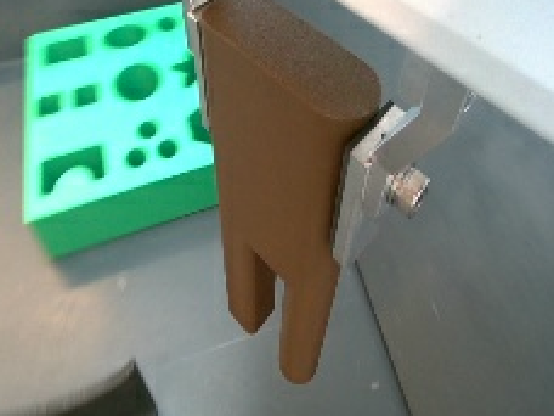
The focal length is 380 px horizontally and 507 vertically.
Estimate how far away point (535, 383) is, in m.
0.259
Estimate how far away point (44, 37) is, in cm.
46.3
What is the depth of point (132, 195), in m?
0.365
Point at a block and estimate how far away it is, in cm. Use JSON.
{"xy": [115, 139], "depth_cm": 38.7}
